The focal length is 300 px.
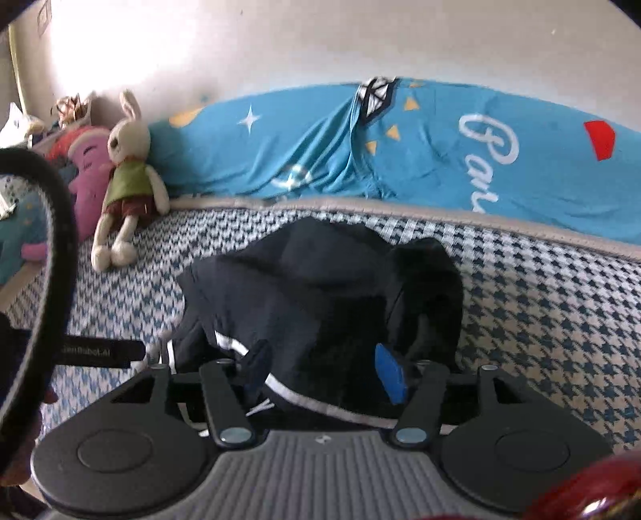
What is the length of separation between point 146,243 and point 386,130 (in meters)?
0.41

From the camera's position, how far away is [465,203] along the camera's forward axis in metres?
0.35

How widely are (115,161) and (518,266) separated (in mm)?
702

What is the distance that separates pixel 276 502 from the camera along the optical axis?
0.04m

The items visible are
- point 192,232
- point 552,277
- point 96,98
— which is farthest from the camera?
point 96,98

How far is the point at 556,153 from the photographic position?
272 millimetres

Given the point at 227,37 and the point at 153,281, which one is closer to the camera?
the point at 153,281

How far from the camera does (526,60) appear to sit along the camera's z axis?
0.28 m

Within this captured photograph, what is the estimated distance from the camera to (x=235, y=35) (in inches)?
15.79

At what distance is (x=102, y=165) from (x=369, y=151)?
1.865ft

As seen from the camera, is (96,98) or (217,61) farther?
(96,98)

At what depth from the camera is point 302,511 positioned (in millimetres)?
37

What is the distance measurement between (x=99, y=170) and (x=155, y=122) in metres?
0.17

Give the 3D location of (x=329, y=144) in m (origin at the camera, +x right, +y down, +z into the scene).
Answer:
(0.010, -0.189, 0.393)

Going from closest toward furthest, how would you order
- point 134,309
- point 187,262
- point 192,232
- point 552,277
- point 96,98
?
1. point 552,277
2. point 134,309
3. point 187,262
4. point 192,232
5. point 96,98

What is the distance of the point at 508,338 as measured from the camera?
0.22 m

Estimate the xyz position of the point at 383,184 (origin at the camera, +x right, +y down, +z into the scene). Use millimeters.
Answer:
(84, -128, 387)

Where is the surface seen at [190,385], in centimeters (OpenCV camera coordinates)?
(-4.0, 3.3, 8.0)

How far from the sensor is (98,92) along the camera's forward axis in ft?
1.88

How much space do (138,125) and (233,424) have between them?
2.146ft

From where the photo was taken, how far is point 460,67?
329 mm

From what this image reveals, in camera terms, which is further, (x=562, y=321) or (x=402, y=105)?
(x=402, y=105)

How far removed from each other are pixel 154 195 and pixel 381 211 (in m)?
0.41
